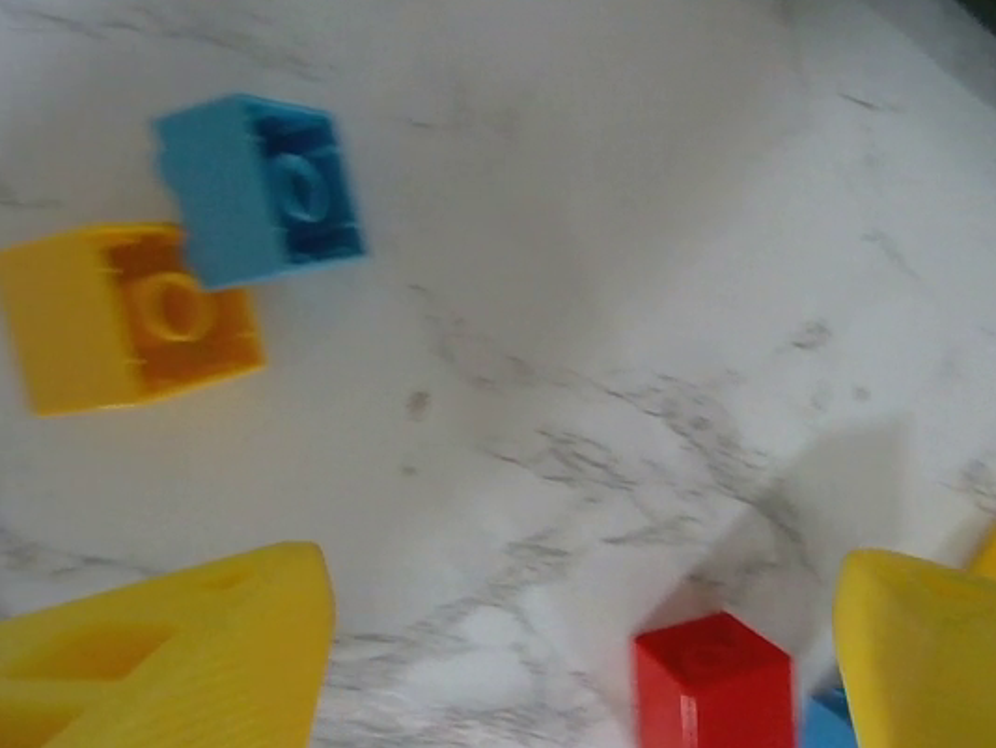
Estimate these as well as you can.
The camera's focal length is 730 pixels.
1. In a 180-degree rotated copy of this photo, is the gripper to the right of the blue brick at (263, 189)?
No
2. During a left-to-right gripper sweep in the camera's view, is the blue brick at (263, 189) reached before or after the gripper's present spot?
Before
